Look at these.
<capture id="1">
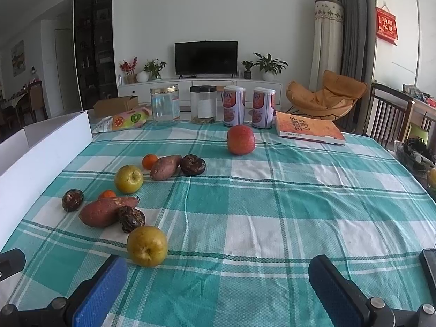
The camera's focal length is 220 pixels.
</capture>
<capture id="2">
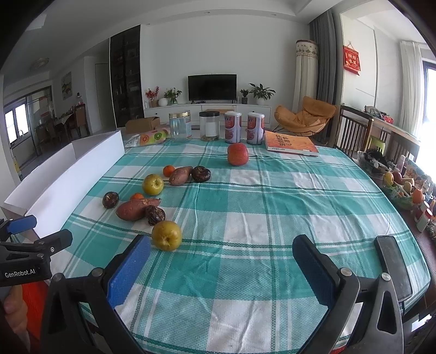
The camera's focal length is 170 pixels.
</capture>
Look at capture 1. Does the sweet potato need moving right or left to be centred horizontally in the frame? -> right
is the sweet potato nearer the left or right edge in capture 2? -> left
